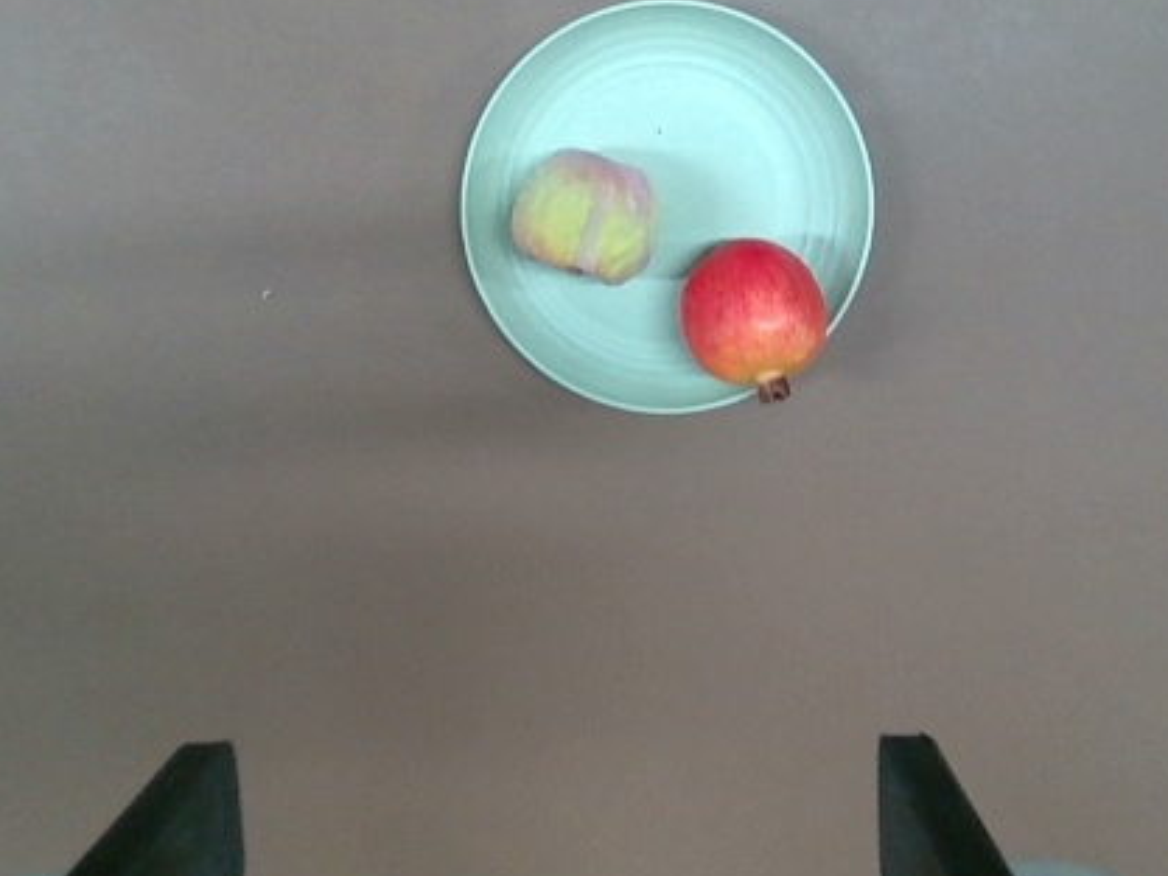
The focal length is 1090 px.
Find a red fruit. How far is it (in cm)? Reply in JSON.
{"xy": [752, 300], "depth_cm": 55.6}
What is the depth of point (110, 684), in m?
0.718
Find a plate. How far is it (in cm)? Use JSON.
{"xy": [684, 90], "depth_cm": 60.1}
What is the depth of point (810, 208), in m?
0.608
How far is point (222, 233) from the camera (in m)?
0.641
